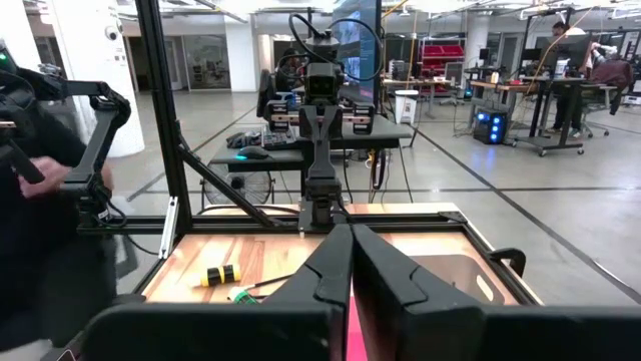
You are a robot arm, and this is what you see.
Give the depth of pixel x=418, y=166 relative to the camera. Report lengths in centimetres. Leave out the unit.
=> 391.2
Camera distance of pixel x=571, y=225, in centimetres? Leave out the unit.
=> 261.6
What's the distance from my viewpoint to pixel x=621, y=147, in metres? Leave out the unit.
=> 4.566
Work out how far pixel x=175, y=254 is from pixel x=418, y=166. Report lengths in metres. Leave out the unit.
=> 3.513
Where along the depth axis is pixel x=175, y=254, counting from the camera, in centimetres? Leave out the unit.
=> 76.0
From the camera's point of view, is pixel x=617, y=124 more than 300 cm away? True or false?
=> true
